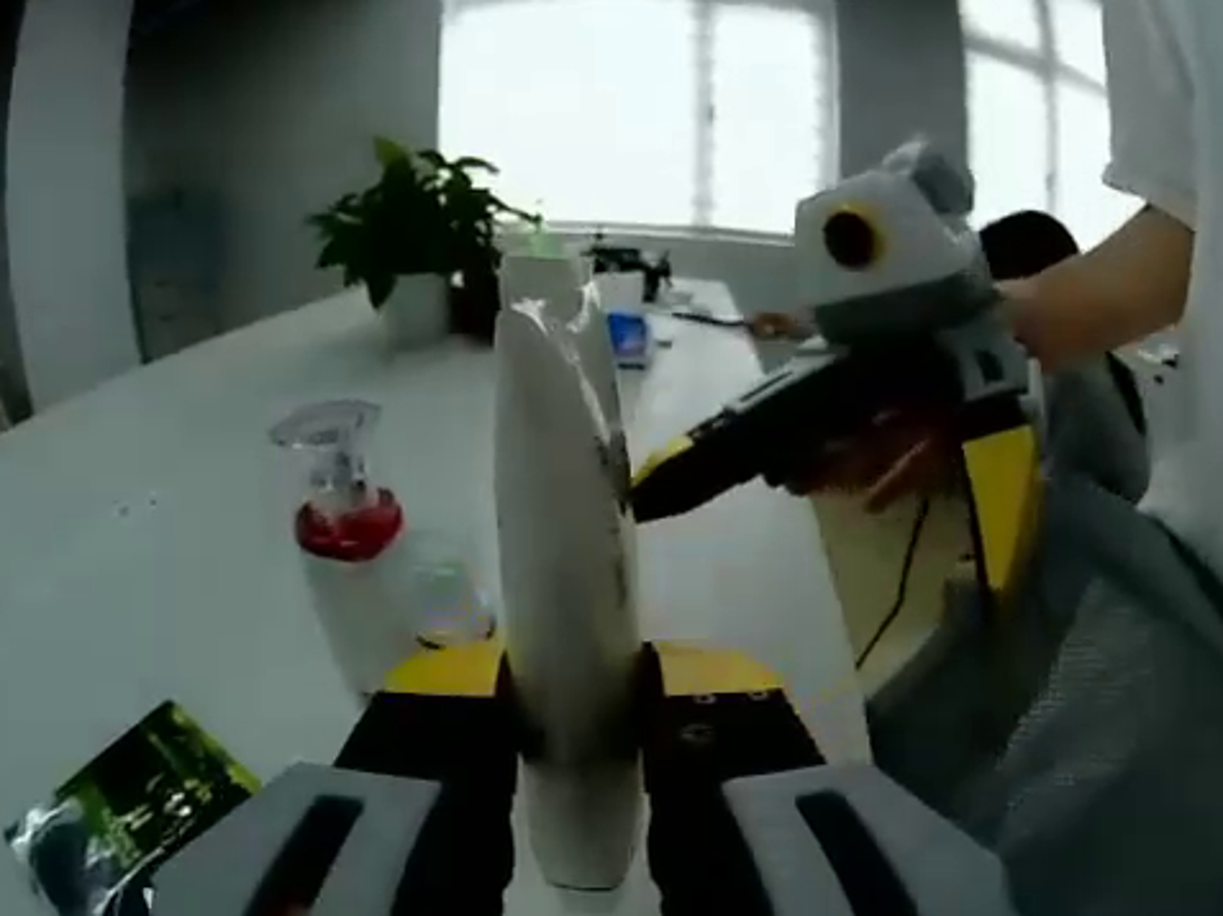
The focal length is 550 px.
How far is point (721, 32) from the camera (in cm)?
174.5
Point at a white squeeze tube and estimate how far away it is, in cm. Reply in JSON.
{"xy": [562, 447], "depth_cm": 9.2}
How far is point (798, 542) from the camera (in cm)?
38.2
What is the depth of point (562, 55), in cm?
191.7
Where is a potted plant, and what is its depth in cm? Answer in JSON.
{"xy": [414, 234], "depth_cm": 86.9}
